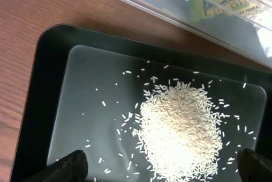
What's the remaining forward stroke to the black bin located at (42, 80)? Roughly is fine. Roughly 10 centimeters ahead of the tips.
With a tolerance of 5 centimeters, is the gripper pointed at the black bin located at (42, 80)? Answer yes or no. no
